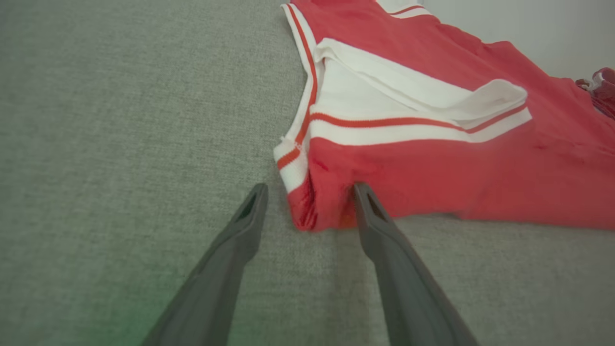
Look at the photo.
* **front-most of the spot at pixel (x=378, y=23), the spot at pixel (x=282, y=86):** the spot at pixel (x=282, y=86)
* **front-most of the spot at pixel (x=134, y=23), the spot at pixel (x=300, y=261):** the spot at pixel (x=300, y=261)
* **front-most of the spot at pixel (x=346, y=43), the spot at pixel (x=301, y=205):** the spot at pixel (x=301, y=205)
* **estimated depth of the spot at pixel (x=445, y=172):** 12.0 cm
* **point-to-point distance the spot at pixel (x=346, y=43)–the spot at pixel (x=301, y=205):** 13.6 cm
